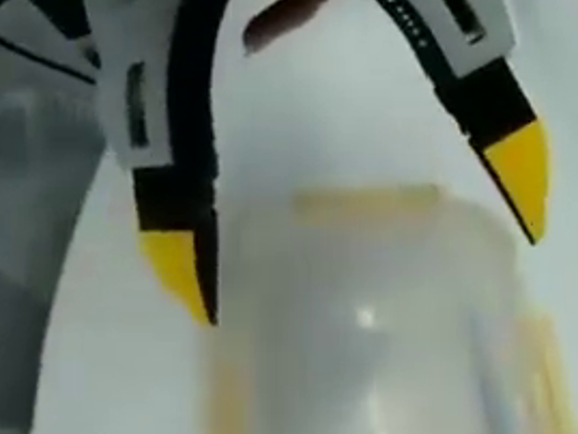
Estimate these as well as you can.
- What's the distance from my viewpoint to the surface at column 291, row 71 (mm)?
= 395
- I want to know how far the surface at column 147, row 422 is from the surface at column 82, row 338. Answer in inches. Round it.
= 3
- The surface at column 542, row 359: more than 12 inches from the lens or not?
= No.
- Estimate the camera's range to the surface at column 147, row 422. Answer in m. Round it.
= 0.21
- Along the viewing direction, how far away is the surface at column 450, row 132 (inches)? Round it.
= 12
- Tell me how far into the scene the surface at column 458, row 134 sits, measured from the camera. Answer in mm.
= 312
